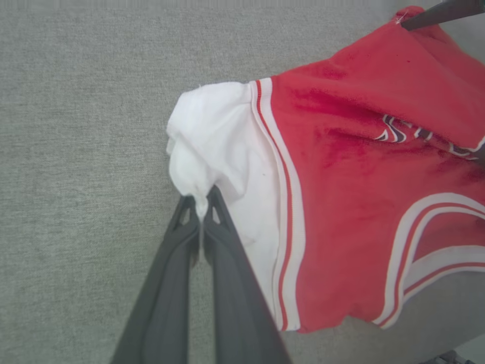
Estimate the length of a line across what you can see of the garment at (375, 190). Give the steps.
Real size: about 19.6 cm
Opposite edges: (325, 59), (415, 294)
Size in pixels = sqrt((415 - 325)^2 + (294 - 59)^2) = 252 px
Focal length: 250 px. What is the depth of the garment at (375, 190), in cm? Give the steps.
Depth = focal length * real size / size in pixels = 250 * 19.6 / 252 = 19.4 cm
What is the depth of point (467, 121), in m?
0.189
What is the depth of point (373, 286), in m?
0.158
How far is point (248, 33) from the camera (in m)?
0.215
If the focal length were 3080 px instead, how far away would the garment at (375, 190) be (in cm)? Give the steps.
Depth = focal length * real size / size in pixels = 3080 * 19.6 / 252 = 239.6 cm
